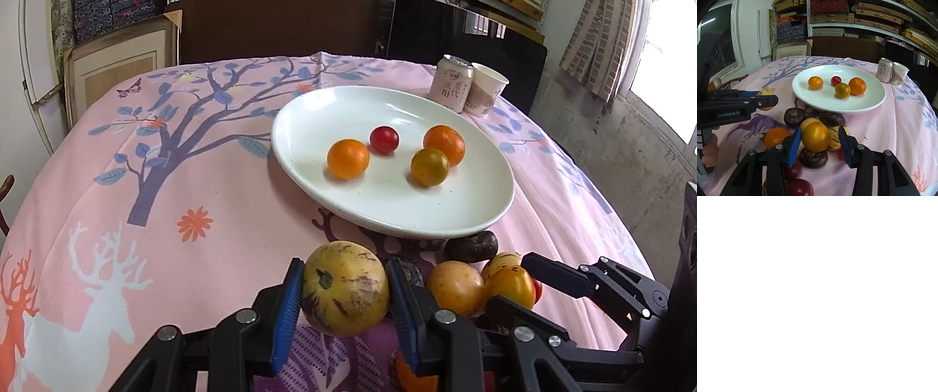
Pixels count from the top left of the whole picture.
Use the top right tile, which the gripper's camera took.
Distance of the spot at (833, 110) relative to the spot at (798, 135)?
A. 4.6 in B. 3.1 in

B. 3.1 in

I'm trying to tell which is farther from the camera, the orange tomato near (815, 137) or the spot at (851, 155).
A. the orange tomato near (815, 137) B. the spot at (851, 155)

A. the orange tomato near (815, 137)

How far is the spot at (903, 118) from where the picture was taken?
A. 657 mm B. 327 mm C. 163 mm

C. 163 mm

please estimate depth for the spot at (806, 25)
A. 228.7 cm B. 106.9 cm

B. 106.9 cm

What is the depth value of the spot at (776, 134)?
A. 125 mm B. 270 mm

A. 125 mm

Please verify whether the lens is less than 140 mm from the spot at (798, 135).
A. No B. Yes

B. Yes

